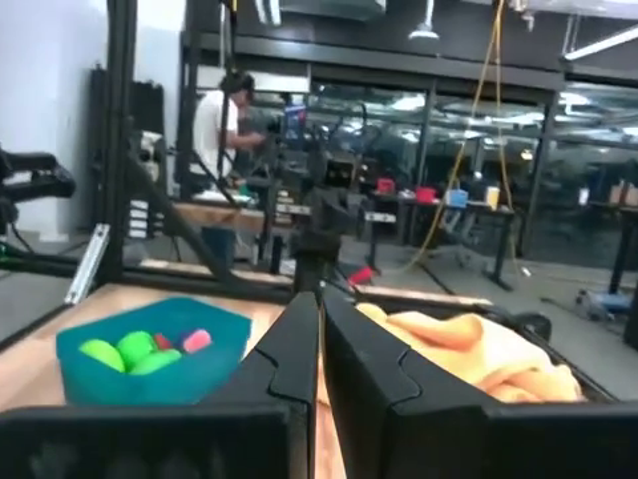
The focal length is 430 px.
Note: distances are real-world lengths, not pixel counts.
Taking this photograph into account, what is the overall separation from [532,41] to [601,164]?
1521mm

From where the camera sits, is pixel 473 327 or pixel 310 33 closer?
pixel 473 327

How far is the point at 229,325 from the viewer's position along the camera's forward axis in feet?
1.71

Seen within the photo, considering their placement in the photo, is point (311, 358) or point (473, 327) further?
point (473, 327)

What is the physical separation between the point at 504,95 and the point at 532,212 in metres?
1.33

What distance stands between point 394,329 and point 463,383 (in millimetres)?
603

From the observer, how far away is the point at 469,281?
4583 mm

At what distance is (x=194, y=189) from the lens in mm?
2501

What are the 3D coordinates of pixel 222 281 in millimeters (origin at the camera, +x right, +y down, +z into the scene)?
(-172, 74, 759)

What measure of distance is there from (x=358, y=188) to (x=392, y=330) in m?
0.21

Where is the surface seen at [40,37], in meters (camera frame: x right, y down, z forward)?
(-2.407, -1.741, 3.528)

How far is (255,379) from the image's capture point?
6.3 cm

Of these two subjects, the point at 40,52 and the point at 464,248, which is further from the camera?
the point at 464,248

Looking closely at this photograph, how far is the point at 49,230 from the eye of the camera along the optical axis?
3.69 metres

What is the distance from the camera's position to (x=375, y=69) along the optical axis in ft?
15.79

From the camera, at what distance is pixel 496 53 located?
4753 millimetres

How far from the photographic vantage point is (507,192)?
15.462ft

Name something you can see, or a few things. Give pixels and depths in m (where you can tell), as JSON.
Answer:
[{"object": "cloth", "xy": [463, 347]}, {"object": "tupperware", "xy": [150, 379], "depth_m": 0.364}]
